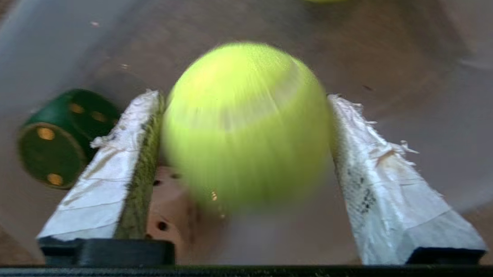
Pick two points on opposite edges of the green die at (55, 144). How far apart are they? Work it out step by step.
Real size ≈ 6.6 cm
Opposite edges: (33, 177), (91, 91)
Size in pixels = √((91 − 33)² + (177 − 91)²) = 104 px
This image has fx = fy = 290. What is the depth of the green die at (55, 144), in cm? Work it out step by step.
Depth = focal length × real size ÷ size in pixels = 290 × 6.6 ÷ 104 = 18.4 cm
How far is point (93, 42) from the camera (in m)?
0.218
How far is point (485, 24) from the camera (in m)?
0.168
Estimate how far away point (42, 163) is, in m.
0.182
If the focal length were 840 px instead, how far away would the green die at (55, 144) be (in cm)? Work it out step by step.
Depth = focal length × real size ÷ size in pixels = 840 × 6.6 ÷ 104 = 53.3 cm
